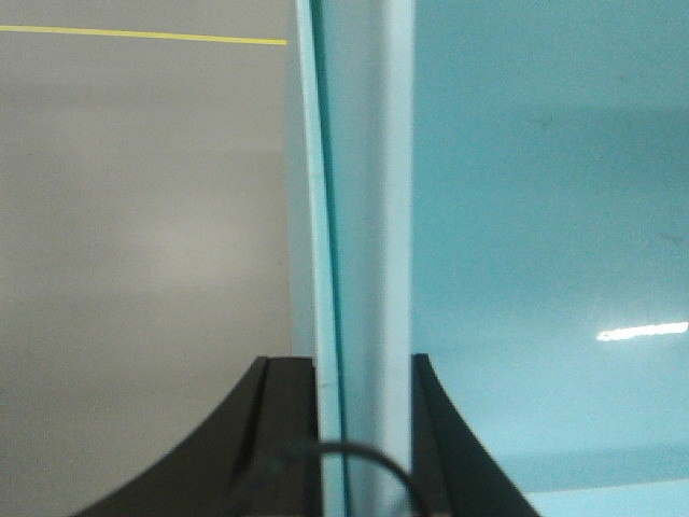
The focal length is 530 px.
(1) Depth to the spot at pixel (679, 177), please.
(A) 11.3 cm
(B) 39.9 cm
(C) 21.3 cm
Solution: C
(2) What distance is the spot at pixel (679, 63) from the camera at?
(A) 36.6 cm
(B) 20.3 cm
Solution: B
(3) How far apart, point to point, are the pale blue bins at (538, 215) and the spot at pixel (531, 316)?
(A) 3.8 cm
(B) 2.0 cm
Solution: A
